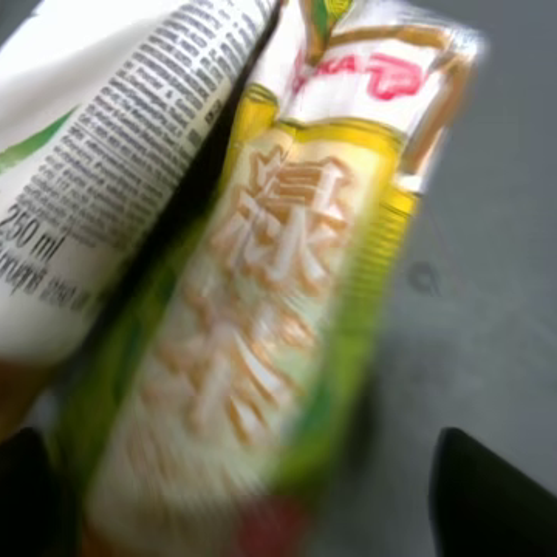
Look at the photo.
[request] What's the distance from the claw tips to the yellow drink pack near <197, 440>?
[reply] 0.027 m from the fingertips.
